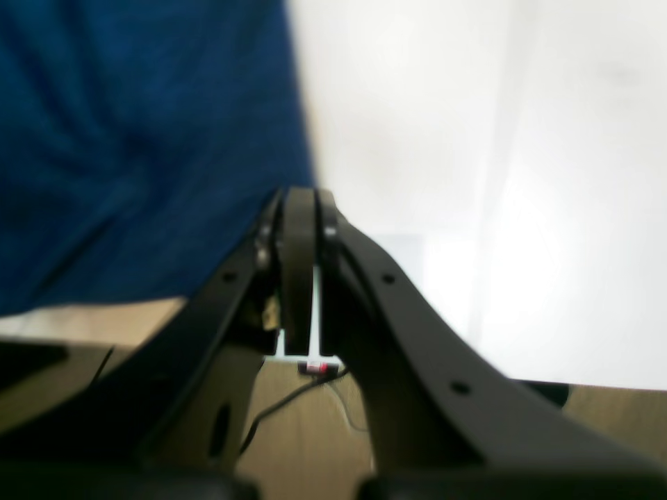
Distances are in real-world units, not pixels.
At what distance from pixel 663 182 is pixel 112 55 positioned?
22.0 cm

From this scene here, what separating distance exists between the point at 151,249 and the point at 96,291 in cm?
4.0

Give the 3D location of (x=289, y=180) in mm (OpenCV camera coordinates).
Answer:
(-19, -29, 160)

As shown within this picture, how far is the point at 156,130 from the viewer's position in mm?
158

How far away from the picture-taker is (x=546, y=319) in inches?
6.61

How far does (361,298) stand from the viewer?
0.268 feet

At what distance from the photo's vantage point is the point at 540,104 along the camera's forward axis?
143 mm

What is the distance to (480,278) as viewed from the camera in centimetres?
16.5

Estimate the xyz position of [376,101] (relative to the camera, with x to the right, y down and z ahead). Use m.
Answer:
(0.016, -0.057, 0.148)

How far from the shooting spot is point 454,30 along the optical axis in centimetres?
13.8

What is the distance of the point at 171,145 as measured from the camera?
159 mm

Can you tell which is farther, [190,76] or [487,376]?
[190,76]

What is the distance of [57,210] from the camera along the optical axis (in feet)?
0.556

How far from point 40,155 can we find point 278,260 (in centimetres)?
14.6

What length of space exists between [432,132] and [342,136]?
3.5cm

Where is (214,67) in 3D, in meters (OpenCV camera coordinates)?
(-0.048, -0.073, 0.150)

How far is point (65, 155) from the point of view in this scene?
0.537ft

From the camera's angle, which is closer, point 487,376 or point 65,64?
point 487,376

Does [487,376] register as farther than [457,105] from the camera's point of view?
No

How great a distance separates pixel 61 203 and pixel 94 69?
6.3 centimetres

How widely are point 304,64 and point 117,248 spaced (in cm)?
11.9
